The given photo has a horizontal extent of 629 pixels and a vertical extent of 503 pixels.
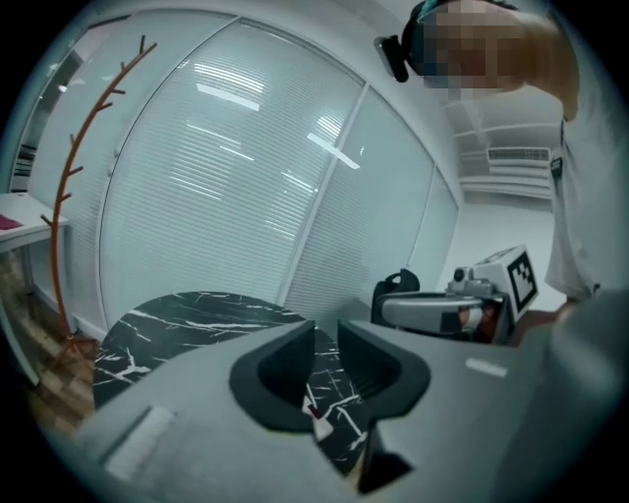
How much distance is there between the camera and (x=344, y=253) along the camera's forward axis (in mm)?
990

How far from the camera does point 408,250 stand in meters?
1.340

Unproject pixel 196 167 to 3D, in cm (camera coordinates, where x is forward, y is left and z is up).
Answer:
(52.7, 56.7, 39.5)

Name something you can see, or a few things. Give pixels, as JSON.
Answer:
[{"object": "red coat stand", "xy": [63, 195]}]

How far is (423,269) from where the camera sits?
1.597m

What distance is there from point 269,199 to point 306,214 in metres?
0.215

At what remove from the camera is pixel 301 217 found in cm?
81.1

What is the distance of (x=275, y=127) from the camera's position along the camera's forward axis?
0.635 m

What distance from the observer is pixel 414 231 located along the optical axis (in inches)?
52.31

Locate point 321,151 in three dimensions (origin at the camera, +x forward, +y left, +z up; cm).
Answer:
(77.1, -2.9, 58.2)

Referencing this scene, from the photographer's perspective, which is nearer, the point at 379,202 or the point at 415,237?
the point at 379,202

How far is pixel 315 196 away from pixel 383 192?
0.580 m

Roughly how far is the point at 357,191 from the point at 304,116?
56.6 centimetres

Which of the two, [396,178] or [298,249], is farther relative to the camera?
[396,178]

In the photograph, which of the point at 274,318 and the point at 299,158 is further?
the point at 299,158

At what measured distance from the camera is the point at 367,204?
0.988 m

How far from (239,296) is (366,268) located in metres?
0.894

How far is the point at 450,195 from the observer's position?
1.636 meters
